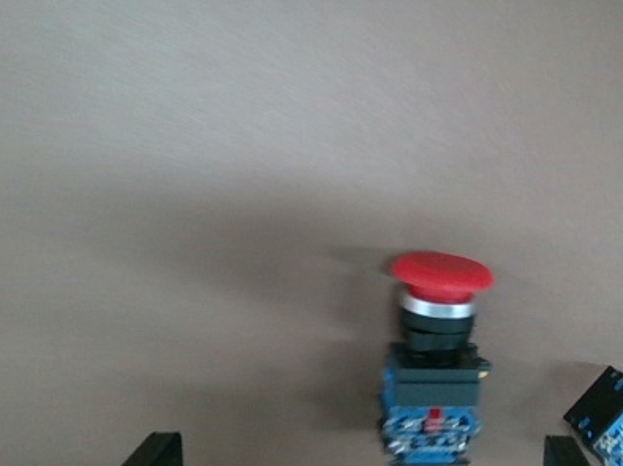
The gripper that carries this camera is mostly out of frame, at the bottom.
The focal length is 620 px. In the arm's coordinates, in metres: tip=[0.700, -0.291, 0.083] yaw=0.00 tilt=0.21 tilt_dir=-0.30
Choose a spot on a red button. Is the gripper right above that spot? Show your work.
Red button: at (438, 277)
Where the gripper would land: (335, 336)
Error right in the picture ≈ 0.039 m
Error up in the picture ≈ 0.028 m
Picture right, in the arm's axes = (cos(yaw), sin(yaw)) = (cos(0.00), sin(0.00)) = (1.000, 0.000)
Picture up, in the arm's axes = (-sin(yaw), cos(yaw)) = (0.000, 1.000)
Move = error right × picture right + error up × picture up = 0.039 × (1.000, 0.000) + 0.028 × (0.000, 1.000) = (0.039, 0.028) m
Goal = tip + move = (0.700, -0.291) + (0.039, 0.028) = (0.739, -0.263) m
Distance to move = √(0.039² + 0.028²) = 0.048 m
Lined up (within 0.02 m)? 0.048 ≥ 0.02, so no
